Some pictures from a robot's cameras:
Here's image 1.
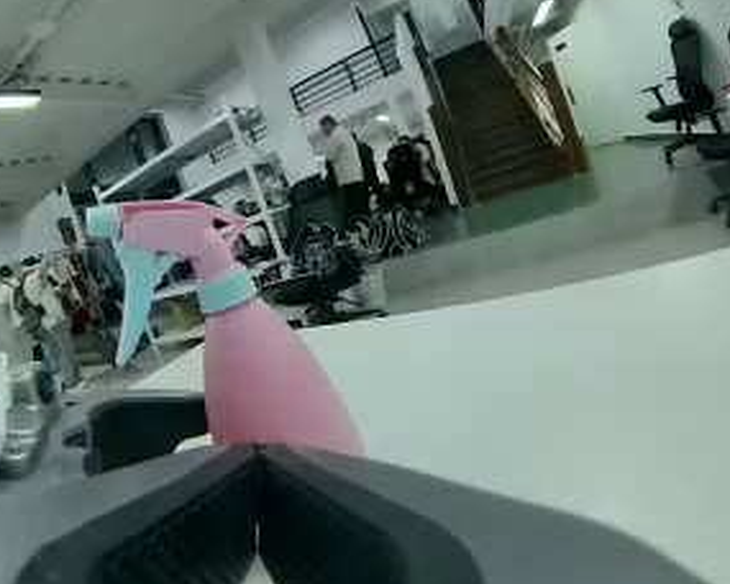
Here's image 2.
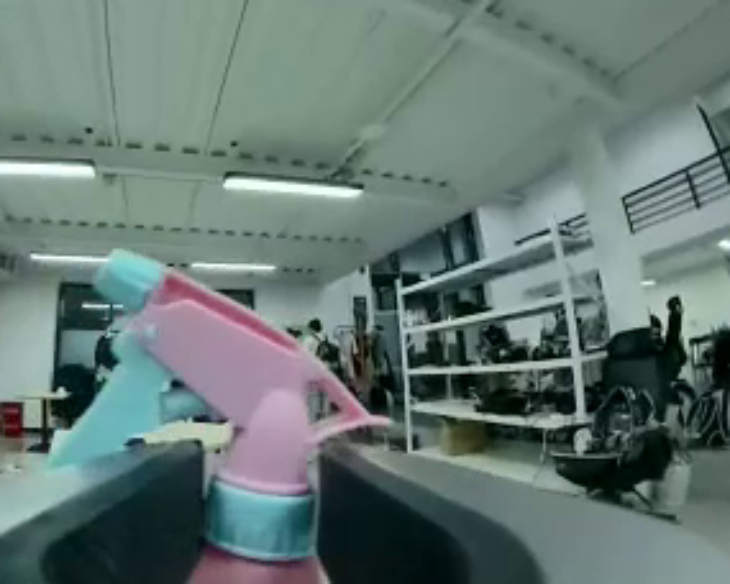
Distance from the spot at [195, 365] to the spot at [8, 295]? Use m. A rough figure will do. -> 5.77
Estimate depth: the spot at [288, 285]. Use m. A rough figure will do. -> 5.33
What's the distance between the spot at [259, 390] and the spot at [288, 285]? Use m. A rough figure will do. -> 5.33
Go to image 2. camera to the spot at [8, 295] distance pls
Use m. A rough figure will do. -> 3.68
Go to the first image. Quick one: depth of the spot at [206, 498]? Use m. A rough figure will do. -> 0.08
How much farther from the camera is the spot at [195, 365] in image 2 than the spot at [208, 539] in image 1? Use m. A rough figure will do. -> 0.02
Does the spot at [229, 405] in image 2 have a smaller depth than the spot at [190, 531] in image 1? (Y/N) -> N.
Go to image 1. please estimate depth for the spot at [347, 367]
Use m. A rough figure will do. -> 0.48
